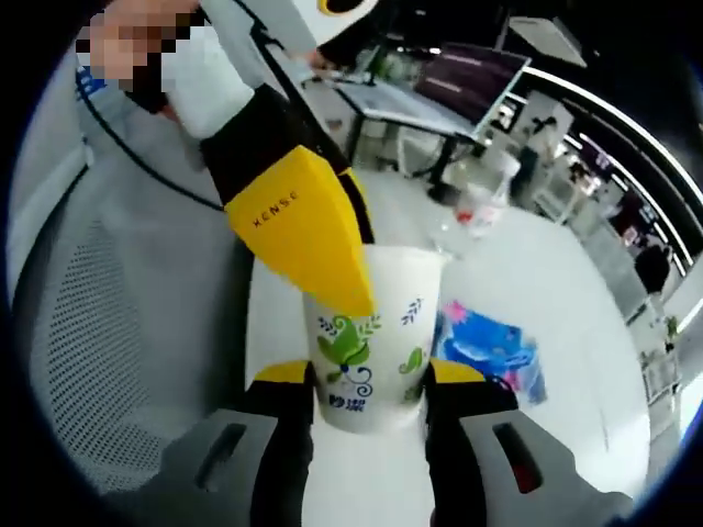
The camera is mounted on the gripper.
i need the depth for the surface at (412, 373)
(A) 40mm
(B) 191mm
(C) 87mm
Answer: C
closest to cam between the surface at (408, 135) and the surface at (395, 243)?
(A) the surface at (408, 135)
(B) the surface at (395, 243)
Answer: B
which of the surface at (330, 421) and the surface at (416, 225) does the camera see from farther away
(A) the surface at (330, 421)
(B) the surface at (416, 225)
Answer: B
